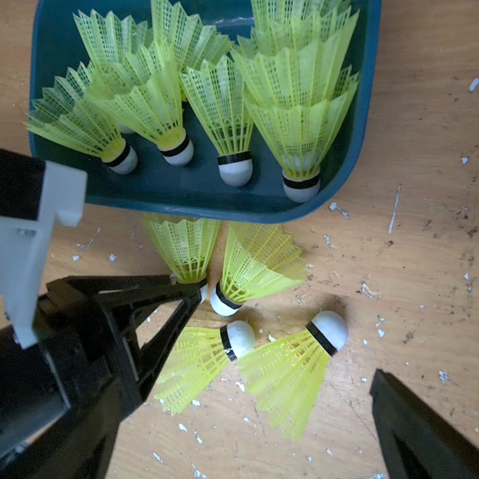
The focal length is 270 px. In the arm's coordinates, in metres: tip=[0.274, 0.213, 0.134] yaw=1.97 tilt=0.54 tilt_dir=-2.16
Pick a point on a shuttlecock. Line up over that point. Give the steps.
Shuttlecock: at (212, 85)
Going straight down, the gripper lands at: (288, 303)
Error right in the picture ≈ -0.043 m
Error up in the picture ≈ 0.141 m
Picture right, in the arm's axes = (cos(yaw), sin(yaw)) = (cos(1.97), sin(1.97)) = (-0.389, 0.921)
Picture up, in the arm's axes = (-sin(yaw), cos(yaw)) = (-0.921, -0.389)
Move = error right × picture right + error up × picture up = -0.043 × (-0.389, 0.921) + 0.141 × (-0.921, -0.389) = (-0.113, -0.094) m
New position = tip + move = (0.274, 0.213) + (-0.113, -0.094) = (0.161, 0.119) m
Length of the move = √((-0.113)² + (-0.094)²) = 0.147 m
Lined up to begin with (within 0.02 m)? 0.147 ≥ 0.02, so no
